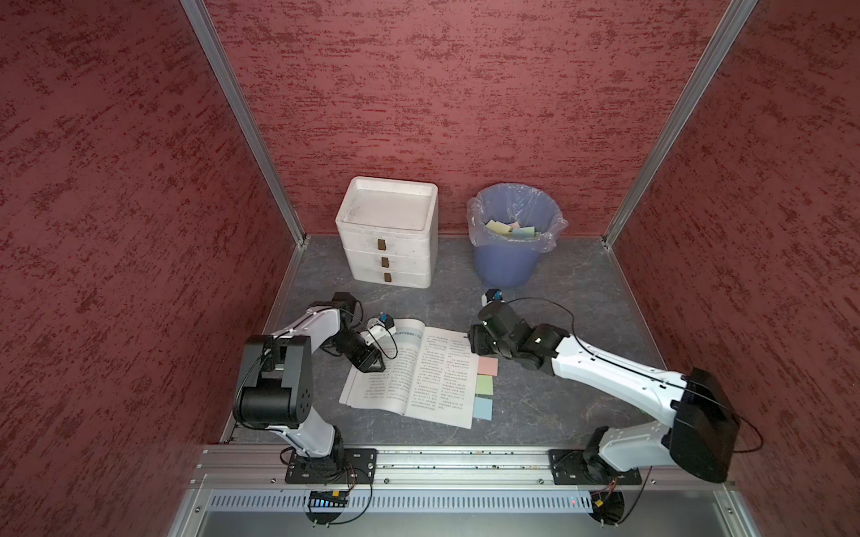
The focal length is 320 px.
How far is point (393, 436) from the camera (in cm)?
79.7
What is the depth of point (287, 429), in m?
0.486
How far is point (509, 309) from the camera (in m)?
0.622
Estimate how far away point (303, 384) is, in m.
0.482
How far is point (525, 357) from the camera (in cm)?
57.9
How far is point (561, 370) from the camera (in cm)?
54.7
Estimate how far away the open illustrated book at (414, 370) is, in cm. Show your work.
True size ≈ 25.4 cm
Edges: (405, 416), (424, 324)
Size in pixels = √((424 − 405)² + (416 − 324)²) = 94 px
Distance = focal length × true size ÷ size in pixels = 320 × 25.4 ÷ 94 = 86.5 cm
